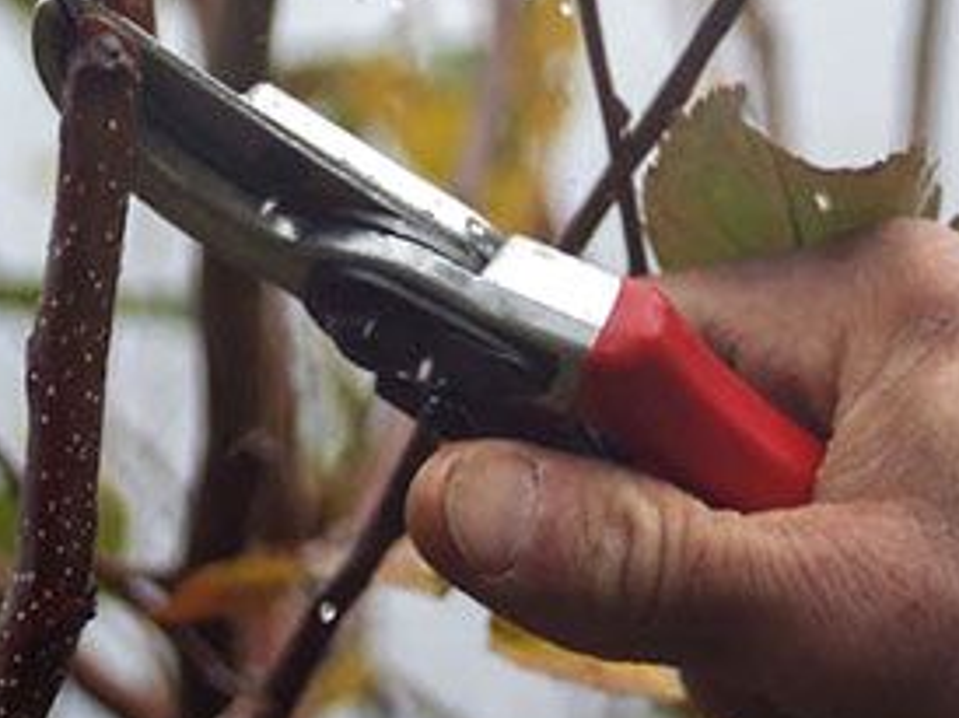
How wide must the gripper open to fit around the metal shear blade at (257,162)? I need it in centimetres. Roughly is fine.
=> ~2 cm.
